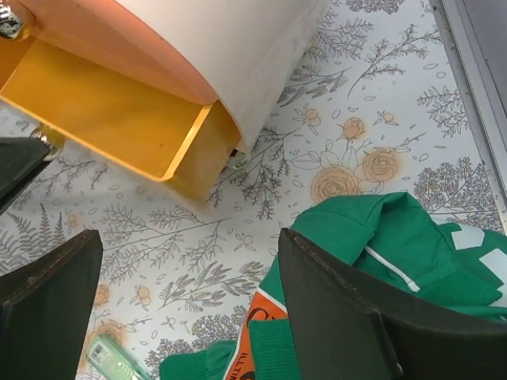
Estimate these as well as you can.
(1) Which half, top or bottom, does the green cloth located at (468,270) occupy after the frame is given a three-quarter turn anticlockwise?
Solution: bottom
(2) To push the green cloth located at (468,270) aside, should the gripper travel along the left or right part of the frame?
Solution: right
